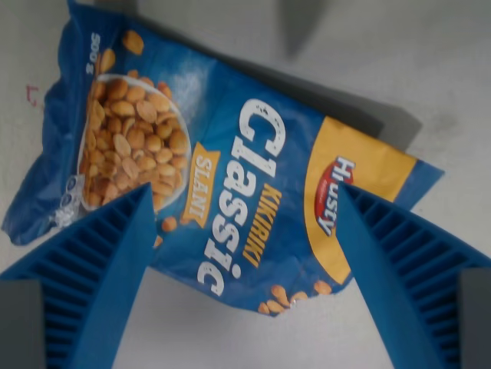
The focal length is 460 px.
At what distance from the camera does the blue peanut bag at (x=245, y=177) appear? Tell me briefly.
The camera is separated from the blue peanut bag at (x=245, y=177) by 27.6 cm.
